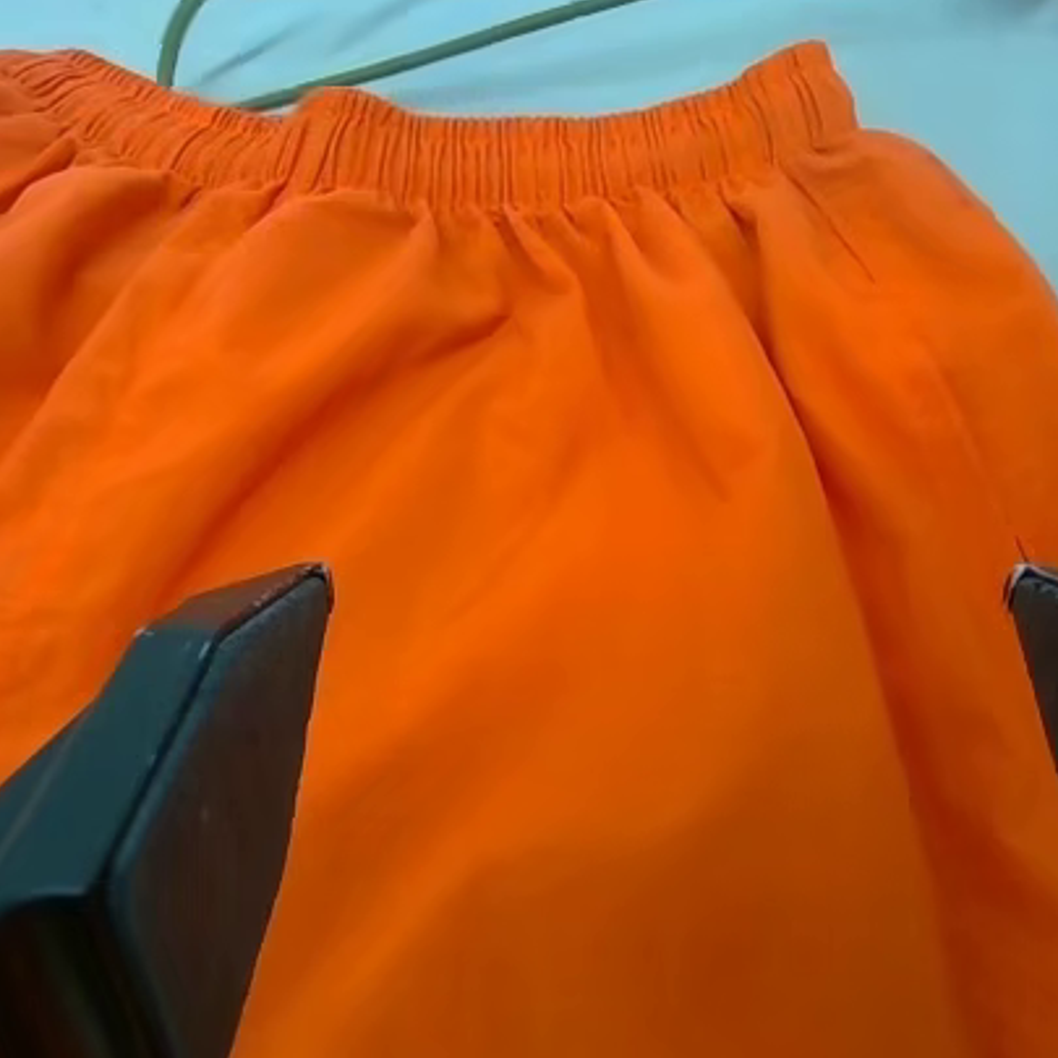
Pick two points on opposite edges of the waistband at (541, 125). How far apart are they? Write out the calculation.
Physical span ~ 18.4 cm
Opposite edges: (72, 132), (856, 121)
Span in the image = sqrt((856 - 72)**2 + (132 - 121)**2) = 784 px
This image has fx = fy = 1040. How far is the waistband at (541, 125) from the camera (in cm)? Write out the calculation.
Depth = focal length * physical span / span in the image = 1040 * 18.4 / 784 = 24.4 cm
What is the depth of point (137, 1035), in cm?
6.4
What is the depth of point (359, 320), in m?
0.21
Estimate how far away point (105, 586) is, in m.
0.17
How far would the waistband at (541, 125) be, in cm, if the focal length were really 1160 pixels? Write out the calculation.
Depth = focal length * physical span / span in the image = 1160 * 18.4 / 784 = 27.2 cm
